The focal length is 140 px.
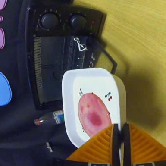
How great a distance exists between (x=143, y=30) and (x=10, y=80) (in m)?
0.766

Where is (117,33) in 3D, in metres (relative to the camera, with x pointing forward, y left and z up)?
(0.293, -0.073, 0.128)

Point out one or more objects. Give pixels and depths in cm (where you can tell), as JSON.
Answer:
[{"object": "white plate", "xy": [71, 97], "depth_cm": 26.8}, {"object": "toaster oven", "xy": [59, 50]}, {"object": "pink food", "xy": [93, 114]}]

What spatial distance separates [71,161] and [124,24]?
0.946ft

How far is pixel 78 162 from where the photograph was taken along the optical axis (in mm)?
76

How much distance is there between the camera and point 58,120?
1.861 ft

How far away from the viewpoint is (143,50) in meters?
0.239

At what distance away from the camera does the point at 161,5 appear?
0.569 ft

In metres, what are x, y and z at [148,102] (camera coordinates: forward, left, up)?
(0.261, -0.130, -0.048)

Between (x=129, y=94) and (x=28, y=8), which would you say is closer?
(x=28, y=8)

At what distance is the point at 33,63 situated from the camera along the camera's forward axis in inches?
12.89

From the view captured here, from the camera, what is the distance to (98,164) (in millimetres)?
72

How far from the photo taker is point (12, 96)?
2.692 feet

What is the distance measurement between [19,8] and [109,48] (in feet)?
1.711

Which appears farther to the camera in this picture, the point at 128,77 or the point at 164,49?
the point at 128,77

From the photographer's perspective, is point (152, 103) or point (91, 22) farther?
point (91, 22)

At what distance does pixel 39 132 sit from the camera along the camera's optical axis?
40.87 inches

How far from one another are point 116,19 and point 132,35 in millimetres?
68
